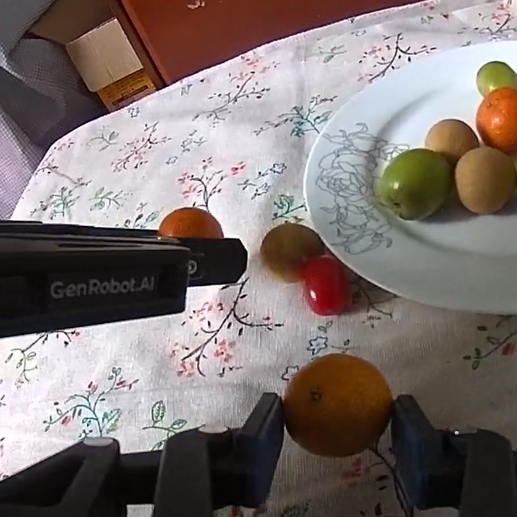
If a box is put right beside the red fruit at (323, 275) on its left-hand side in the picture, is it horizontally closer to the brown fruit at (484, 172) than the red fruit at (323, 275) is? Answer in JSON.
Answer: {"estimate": "no"}
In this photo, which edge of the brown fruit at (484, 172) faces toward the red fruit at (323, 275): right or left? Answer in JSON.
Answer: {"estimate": "left"}
